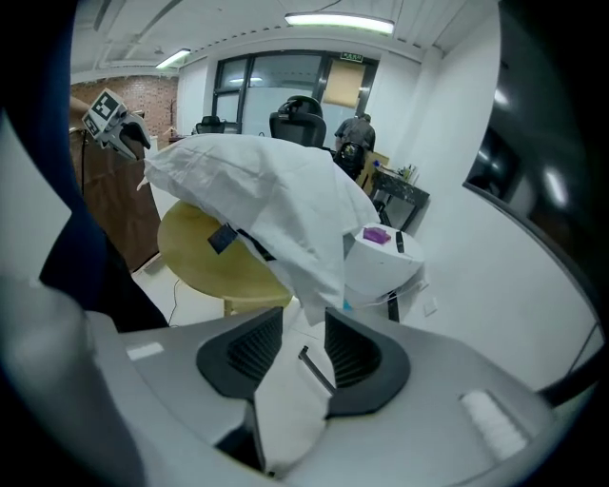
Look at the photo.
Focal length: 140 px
Q1. What is the depth value of the spot at pixel (x=328, y=108)? Report lengths in meters. No need to be exact. Digits only.
A1. 2.07

Q2. Estimate the true distance between the spot at pixel (x=328, y=108) and the spot at pixel (x=218, y=206). Report lengths in meters. No need to be exact. Digits only.
A2. 2.99

Q3. nearer the camera? the spot at pixel (x=218, y=206) or the spot at pixel (x=317, y=361)
A3. spot at pixel (x=218, y=206)

Q4. From this vantage point, how far off is the spot at pixel (x=406, y=183)? Report lengths in meters. No need to be exact. Digits only.
A4. 0.99

